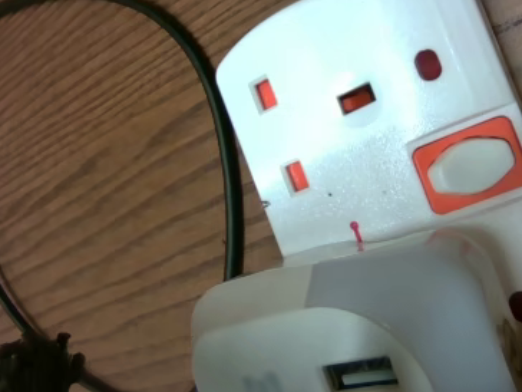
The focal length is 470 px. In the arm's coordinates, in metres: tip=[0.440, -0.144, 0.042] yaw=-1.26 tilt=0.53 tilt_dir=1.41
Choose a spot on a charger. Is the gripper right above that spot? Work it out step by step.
Charger: pixel (393, 305)
Going straight down, the gripper lands at: (293, 361)
Offset right in the picture ≈ 0.021 m
Offset up in the picture ≈ 0.020 m
Picture right, in the arm's axes = (cos(yaw), sin(yaw)) = (cos(-1.26), sin(-1.26)) = (0.306, -0.952)
Picture up, in the arm's axes = (-sin(yaw), cos(yaw)) = (0.952, 0.306)
Move = offset right × picture right + offset up × picture up = 0.021 × (0.306, -0.952) + 0.020 × (0.952, 0.306) = (0.025, -0.014) m
Goal = tip + move = (0.440, -0.144) + (0.025, -0.014) = (0.465, -0.158) m
Length of the move = √(0.025² + (-0.014)²) = 0.029 m
Lined up (within 0.02 m)? 0.029 ≥ 0.02, so no
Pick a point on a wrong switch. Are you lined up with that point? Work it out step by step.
Wrong switch: pixel (468, 170)
Going straight down, the gripper lands at: (293, 361)
Offset right in the picture ≈ 0.027 m
Offset up in the picture ≈ 0.039 m
Picture right, in the arm's axes = (cos(yaw), sin(yaw)) = (cos(-1.26), sin(-1.26)) = (0.306, -0.952)
Picture up, in the arm's axes = (-sin(yaw), cos(yaw)) = (0.952, 0.306)
Move = offset right × picture right + offset up × picture up = 0.027 × (0.306, -0.952) + 0.039 × (0.952, 0.306) = (0.045, -0.014) m
Goal = tip + move = (0.440, -0.144) + (0.045, -0.014) = (0.485, -0.158) m
Length of the move = √(0.045² + (-0.014)²) = 0.047 m
Lined up (within 0.02 m)? 0.047 ≥ 0.02, so no
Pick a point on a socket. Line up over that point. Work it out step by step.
Socket: pixel (385, 33)
Going straight down, the gripper lands at: (293, 361)
Offset right in the picture ≈ 0.008 m
Offset up in the picture ≈ 0.067 m
Picture right, in the arm's axes = (cos(yaw), sin(yaw)) = (cos(-1.26), sin(-1.26)) = (0.306, -0.952)
Picture up, in the arm's axes = (-sin(yaw), cos(yaw)) = (0.952, 0.306)
Move = offset right × picture right + offset up × picture up = 0.008 × (0.306, -0.952) + 0.067 × (0.952, 0.306) = (0.066, 0.013) m
Goal = tip + move = (0.440, -0.144) + (0.066, 0.013) = (0.506, -0.131) m
Length of the move = √(0.066² + 0.013²) = 0.067 m
Lined up to begin with (within 0.02 m)? 0.067 ≥ 0.02, so no
